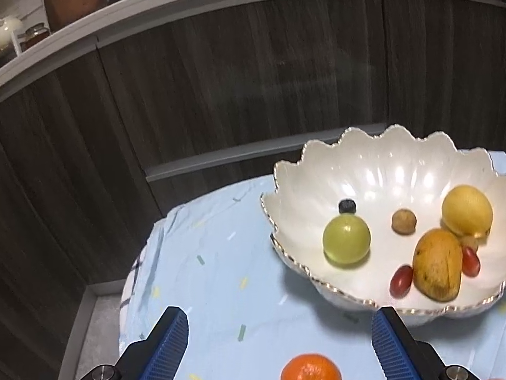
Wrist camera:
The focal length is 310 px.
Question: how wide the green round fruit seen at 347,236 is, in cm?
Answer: around 4.6 centimeters

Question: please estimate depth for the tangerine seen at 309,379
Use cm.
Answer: around 19.9 centimeters

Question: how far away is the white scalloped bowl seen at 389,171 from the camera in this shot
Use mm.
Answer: around 389 millimeters

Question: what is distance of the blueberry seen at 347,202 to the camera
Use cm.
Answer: around 36.4 centimeters

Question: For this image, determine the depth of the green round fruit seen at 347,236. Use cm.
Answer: around 28.7 centimeters

